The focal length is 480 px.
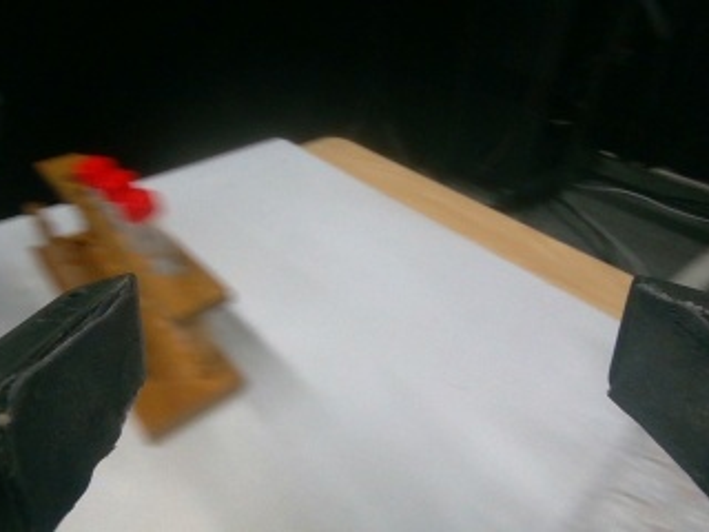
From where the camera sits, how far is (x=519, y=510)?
0.26m

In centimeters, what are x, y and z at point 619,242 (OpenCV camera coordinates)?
(84.5, -7.4, 158.6)

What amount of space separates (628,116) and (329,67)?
1.24m

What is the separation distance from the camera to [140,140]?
3.400 ft

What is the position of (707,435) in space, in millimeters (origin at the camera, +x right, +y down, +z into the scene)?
(51, 24, 72)

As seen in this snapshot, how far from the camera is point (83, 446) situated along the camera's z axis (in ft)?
0.22

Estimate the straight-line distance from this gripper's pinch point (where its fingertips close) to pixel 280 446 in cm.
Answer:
20.5

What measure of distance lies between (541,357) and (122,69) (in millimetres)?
951

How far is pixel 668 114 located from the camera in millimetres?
1841

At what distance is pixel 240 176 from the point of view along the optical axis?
1.821 ft

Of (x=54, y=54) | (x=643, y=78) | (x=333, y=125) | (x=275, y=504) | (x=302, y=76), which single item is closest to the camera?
(x=275, y=504)

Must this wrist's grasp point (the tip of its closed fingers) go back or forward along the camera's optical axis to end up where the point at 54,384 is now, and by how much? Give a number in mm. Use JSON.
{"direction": "back", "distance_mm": 52}

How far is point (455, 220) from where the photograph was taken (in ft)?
1.75

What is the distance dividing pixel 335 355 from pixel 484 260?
0.576ft

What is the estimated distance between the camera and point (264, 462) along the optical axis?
0.28 meters

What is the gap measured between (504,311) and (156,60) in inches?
36.55

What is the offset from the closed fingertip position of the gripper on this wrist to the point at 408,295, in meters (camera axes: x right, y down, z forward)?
(0.042, 0.018, 0.286)

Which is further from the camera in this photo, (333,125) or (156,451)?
(333,125)

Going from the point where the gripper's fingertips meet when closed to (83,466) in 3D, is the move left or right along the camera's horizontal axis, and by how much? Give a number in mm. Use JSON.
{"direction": "left", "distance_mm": 41}

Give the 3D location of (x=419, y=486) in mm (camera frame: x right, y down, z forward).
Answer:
(36, 123, 270)

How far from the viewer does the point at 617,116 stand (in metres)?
1.96

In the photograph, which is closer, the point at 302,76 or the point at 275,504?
the point at 275,504

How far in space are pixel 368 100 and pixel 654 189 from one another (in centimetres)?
112.0

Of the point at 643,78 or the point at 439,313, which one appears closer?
the point at 439,313

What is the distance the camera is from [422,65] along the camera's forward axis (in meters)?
1.50

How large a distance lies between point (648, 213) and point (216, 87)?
58.73 inches

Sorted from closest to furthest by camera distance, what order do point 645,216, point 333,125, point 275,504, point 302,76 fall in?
point 275,504 → point 302,76 → point 333,125 → point 645,216
